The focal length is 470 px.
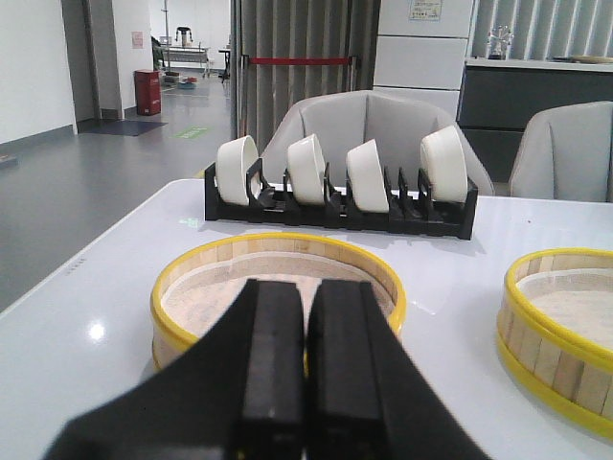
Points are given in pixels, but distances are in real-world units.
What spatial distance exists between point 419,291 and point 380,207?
18.4 centimetres

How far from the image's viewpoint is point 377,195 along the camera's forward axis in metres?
0.689

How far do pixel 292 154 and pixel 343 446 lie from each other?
2.171 feet

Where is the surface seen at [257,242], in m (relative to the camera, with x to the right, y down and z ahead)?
(-0.056, 0.038, 0.524)

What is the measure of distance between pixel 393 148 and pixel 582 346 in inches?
29.13

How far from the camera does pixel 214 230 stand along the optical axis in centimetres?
69.3

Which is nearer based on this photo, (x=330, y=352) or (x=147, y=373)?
(x=330, y=352)

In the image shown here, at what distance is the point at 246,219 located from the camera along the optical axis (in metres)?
0.724

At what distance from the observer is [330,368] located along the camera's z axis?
0.270 ft

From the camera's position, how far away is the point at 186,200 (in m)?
0.814

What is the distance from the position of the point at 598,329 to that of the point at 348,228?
1.174ft

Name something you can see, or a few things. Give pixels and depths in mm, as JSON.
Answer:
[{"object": "bowl rack", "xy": [340, 205], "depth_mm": 736}]

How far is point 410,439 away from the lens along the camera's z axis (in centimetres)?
6.6

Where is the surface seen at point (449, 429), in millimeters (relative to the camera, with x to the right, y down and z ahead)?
(21, 32, 69)

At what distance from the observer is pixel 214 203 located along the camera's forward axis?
2.373 ft

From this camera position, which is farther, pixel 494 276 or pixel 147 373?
pixel 494 276

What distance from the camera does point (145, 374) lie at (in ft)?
1.300

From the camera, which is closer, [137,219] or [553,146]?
[137,219]
